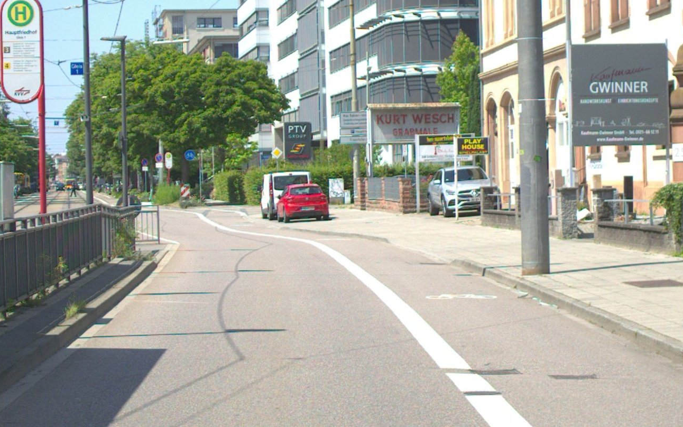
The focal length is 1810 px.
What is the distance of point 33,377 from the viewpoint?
13.5 m

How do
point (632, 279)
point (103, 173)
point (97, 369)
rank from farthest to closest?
point (103, 173)
point (632, 279)
point (97, 369)

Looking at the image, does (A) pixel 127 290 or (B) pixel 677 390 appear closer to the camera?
(B) pixel 677 390

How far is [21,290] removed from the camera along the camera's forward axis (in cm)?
1776

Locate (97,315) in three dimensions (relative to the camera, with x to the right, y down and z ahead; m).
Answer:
(-2.52, 1.04, 18.68)

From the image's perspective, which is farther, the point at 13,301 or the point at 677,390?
the point at 13,301

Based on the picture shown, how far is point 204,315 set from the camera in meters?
20.2

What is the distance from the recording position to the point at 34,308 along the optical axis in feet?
61.9

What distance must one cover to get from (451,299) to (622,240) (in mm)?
11797

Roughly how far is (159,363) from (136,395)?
222 centimetres

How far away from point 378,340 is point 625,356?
8.48 feet

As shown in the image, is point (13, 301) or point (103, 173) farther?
point (103, 173)

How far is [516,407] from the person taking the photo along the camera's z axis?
40.1ft

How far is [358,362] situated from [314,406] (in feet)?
9.92

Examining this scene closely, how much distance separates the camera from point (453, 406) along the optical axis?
1227cm

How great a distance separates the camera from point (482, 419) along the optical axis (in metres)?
11.6

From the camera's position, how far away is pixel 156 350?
16128 mm

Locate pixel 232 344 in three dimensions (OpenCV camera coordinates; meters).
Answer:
(-1.01, 1.21, 16.89)

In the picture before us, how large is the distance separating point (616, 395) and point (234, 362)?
3.66 metres

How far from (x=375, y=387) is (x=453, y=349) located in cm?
302

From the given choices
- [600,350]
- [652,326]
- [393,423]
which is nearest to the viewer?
[393,423]

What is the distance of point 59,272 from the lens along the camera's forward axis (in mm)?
20763

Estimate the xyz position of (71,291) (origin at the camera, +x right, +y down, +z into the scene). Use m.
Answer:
(-3.25, 0.93, 21.80)
